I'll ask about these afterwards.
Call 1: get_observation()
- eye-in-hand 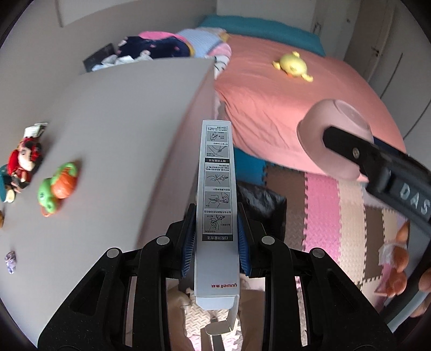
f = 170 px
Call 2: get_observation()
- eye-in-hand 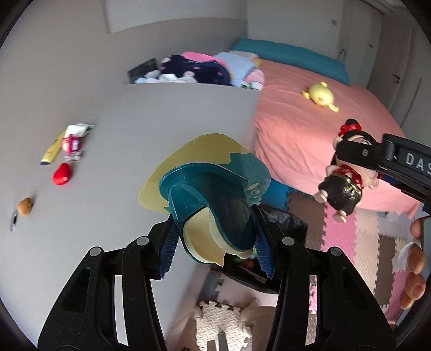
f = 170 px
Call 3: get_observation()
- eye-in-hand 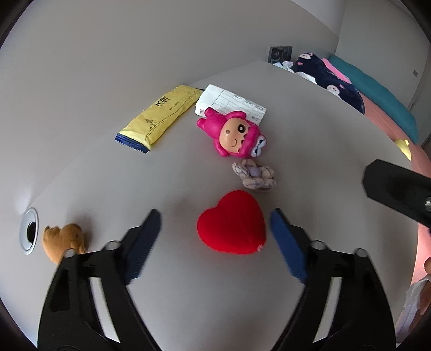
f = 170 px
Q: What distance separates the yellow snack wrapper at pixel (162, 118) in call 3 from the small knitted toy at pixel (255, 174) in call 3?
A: 11.6 cm.
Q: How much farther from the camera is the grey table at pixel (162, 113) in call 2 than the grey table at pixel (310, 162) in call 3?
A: 15.5 cm.
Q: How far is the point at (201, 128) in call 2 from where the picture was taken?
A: 28.1 cm.
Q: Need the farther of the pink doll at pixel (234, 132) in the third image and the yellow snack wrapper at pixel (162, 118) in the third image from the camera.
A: The yellow snack wrapper.
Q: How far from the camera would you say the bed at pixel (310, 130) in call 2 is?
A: 70.8 cm.
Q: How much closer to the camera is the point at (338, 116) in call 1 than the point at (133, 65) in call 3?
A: 5.5 cm.
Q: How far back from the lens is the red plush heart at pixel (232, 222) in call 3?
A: 10.4 cm.
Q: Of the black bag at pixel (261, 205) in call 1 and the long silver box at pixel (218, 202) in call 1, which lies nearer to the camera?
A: The long silver box.
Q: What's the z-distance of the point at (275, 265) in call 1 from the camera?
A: 6.0 cm.
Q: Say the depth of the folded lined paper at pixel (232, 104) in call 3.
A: 18.1 cm.
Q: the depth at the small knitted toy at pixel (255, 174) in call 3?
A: 13.6 cm.
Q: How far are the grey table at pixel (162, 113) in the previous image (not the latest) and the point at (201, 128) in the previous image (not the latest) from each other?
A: 10.7 cm.
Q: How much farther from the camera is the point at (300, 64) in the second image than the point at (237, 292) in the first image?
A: 125.7 cm.
